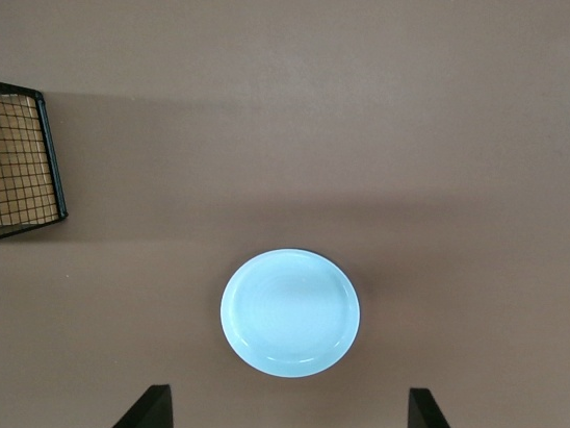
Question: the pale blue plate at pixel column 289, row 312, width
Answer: Approx. 189 mm.

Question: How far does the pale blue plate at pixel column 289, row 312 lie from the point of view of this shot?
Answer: Approx. 558 mm.

